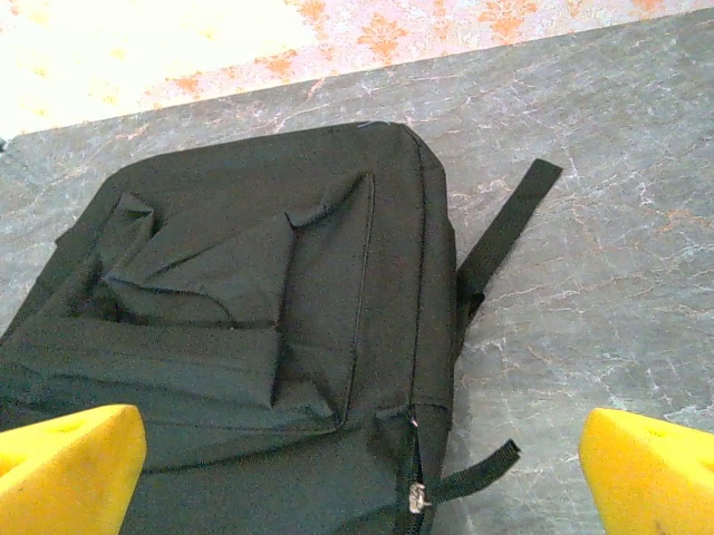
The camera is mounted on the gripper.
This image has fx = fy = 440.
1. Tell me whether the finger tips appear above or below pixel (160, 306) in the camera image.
In the camera image, the finger tips are below pixel (160, 306).
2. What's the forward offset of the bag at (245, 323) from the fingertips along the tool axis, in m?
Something like 0.155 meters.
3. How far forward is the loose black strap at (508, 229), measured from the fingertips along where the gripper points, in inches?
Around 11.1 inches to go.
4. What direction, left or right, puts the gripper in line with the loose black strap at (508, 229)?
Right, as far as I can tell.
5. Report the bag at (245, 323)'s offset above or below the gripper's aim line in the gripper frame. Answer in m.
In the end effector's frame, the vertical correction needed to align with the bag at (245, 323) is 0.077 meters down.
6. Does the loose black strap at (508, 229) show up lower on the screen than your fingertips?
No.
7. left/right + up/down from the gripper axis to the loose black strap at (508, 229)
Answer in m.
It's 0.126 meters to the right and 0.065 meters down.
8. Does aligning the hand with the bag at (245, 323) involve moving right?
no
